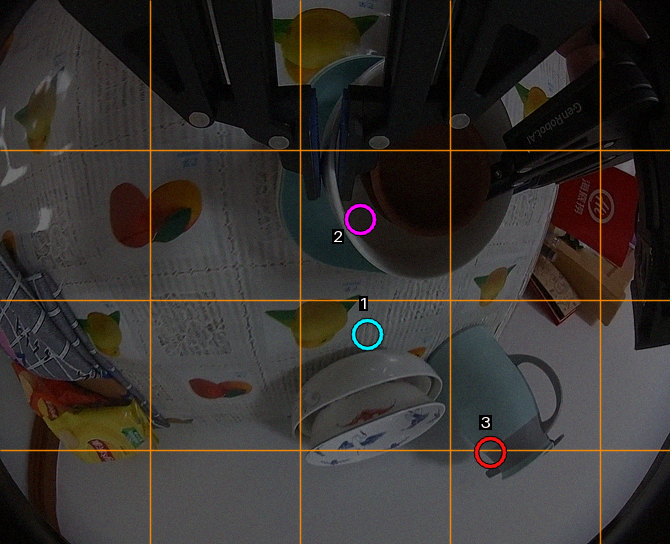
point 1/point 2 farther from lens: point 1
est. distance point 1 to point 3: 25.1 cm
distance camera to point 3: 21.9 cm
